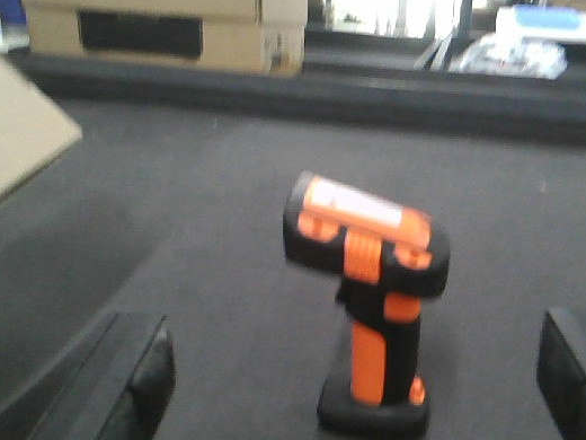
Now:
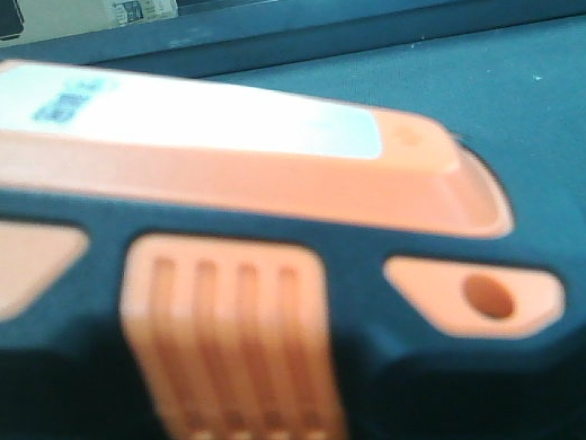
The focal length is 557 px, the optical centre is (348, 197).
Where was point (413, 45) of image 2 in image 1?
[469, 138]
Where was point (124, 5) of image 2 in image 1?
[272, 58]
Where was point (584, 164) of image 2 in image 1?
[543, 250]
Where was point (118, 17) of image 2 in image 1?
[266, 65]
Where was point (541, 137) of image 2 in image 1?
[526, 227]
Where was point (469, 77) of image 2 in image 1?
[498, 174]
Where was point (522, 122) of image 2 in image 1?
[519, 215]
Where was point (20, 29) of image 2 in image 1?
[199, 58]
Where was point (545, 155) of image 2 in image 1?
[524, 239]
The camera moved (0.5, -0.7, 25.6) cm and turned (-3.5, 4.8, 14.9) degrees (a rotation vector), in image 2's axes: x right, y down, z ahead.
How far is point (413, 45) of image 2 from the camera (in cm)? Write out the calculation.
In image 1: (469, 138)
Lens distortion: small
Corrected for the turn = (469, 138) rotated by (3.5, -4.8, -14.9) degrees = (399, 82)
Disparity in y = 82 - 45 = 37 px
Pixels from centre = 82 - 197 = -115 px
Depth = (focal length * move down - pixels from centre * move ahead) / disparity = (557 * (-0.7) - (-115) * 25.6) / 37 = (-389.9 - (-2944)) / 37 = 2554.1 / 37 = 69.0 cm
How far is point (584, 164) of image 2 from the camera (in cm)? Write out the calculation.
In image 1: (543, 250)
Lens distortion: small
Corrected for the turn = (543, 250) rotated by (3.5, -4.8, -14.9) degrees = (495, 171)
Disparity in x = 495 - 584 = -89 px
Pixels from centre = 495 - 348 = 147 px
Depth = (focal length * move right - pixels from centre * move ahead) / disparity = (557 * 0.5 - 147 * 25.6) / (-89) = (278.5 - 3763.2) / (-89) = -3484.7 / (-89) = 39.2 cm
